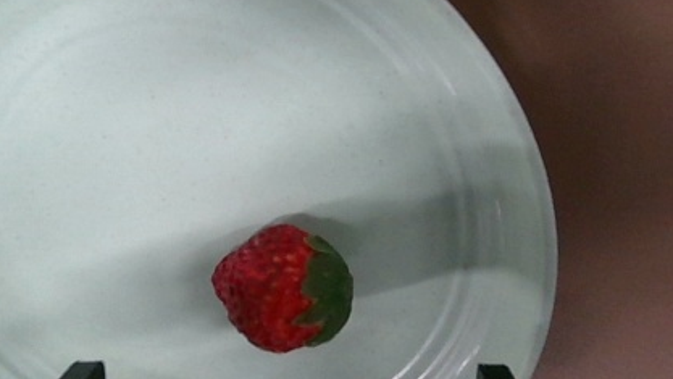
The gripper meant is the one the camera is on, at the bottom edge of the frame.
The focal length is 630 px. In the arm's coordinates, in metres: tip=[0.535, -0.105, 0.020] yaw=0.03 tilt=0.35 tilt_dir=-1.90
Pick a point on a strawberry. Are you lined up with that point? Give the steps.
Strawberry: at (283, 286)
Spot straight below the gripper: (307, 316)
Gap right in the image ≈ -0.001 m
Gap up in the image ≈ 0.029 m
Image right, in the arm's axes = (cos(yaw), sin(yaw)) = (cos(0.03), sin(0.03)) = (1.000, 0.030)
Image up, in the arm's axes = (-sin(yaw), cos(yaw)) = (-0.030, 1.000)
Move = gap right · image right + gap up · image up = -0.001 · (1.000, 0.030) + 0.029 · (-0.030, 1.000) = (-0.002, 0.029) m
Target = tip + move = (0.535, -0.105) + (-0.002, 0.029) = (0.533, -0.076) m
Distance to move = √((-0.002)² + 0.029²) = 0.029 m
Lined up (within 0.02 m)? 0.029 ≥ 0.02, so no
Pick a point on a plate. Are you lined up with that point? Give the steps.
Plate: at (96, 62)
Spot straight below the gripper: (307, 316)
Gap right in the image ≈ -0.054 m
Gap up in the image ≈ 0.078 m
Image right, in the arm's axes = (cos(yaw), sin(yaw)) = (cos(0.03), sin(0.03)) = (1.000, 0.030)
Image up, in the arm's axes = (-sin(yaw), cos(yaw)) = (-0.030, 1.000)
Move = gap right · image right + gap up · image up = -0.054 · (1.000, 0.030) + 0.078 · (-0.030, 1.000) = (-0.056, 0.076) m
Target = tip + move = (0.535, -0.105) + (-0.056, 0.076) = (0.479, -0.029) m
Distance to move = √((-0.056)² + 0.076²) = 0.094 m
Lined up (within 0.02 m)? 0.094 ≥ 0.02, so no
